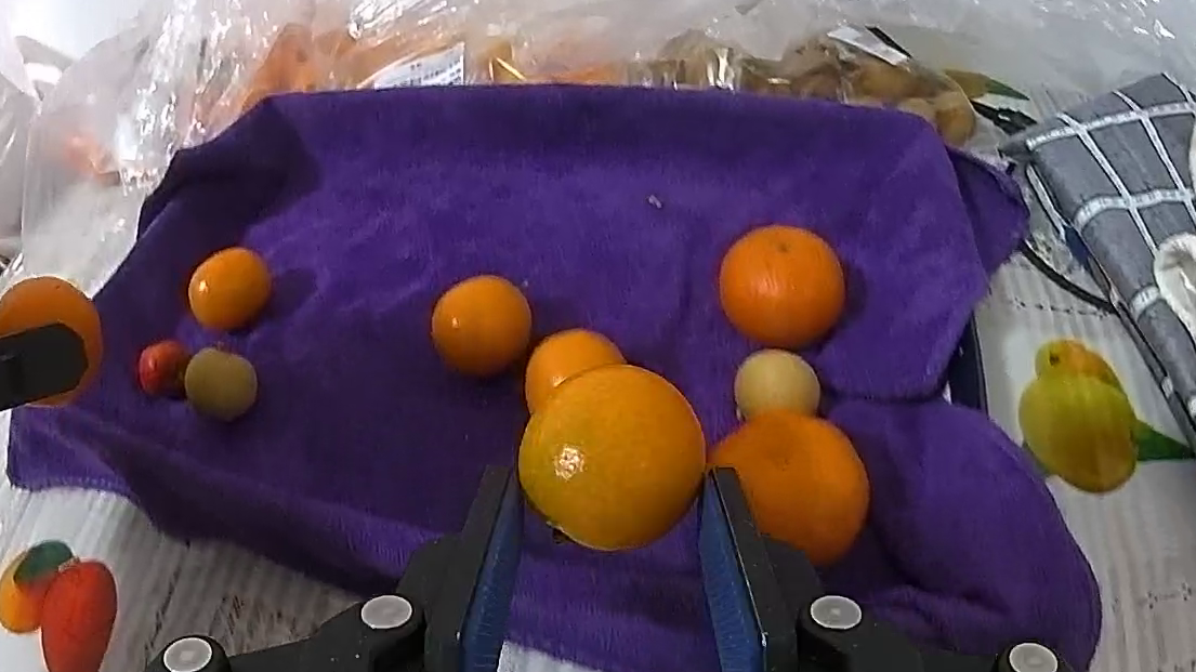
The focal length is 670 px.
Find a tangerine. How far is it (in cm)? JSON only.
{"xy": [780, 276], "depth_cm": 19.9}
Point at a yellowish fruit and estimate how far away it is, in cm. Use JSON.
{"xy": [774, 379], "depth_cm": 18.2}
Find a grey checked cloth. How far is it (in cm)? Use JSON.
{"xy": [1105, 168], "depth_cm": 20.9}
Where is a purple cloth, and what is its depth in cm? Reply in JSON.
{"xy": [612, 202], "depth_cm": 27.1}
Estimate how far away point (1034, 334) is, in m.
0.21
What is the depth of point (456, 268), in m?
0.25
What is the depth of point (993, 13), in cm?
21.3
